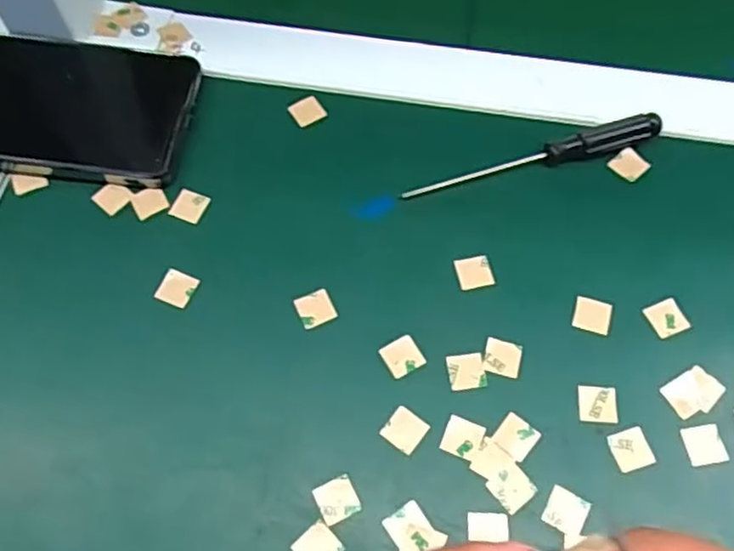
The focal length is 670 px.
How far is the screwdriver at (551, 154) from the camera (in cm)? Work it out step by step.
Edges: (400, 197), (662, 123)
Actual size across the view ≈ 13.4 cm
Size in pixels = √((662 - 400)² + (197 - 123)²) = 272 px
Distance from the camera = focal length × actual size / size in pixels = 670 × 13.4 / 272 = 33.0 cm
